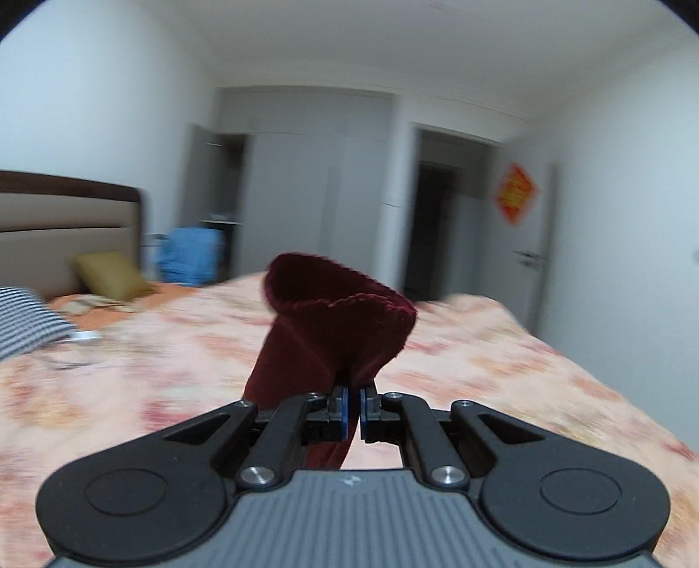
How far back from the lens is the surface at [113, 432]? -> It's roughly 0.37 meters from the lens.
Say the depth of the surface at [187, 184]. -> Close to 2.49 meters.
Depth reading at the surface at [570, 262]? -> The surface at [570, 262] sits about 2.09 meters away.
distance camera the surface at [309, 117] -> The surface at [309, 117] sits about 2.62 meters away.
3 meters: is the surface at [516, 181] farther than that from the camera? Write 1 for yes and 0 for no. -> 0
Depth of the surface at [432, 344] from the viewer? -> 1.04 meters.
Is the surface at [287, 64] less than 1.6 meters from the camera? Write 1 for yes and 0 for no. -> 0
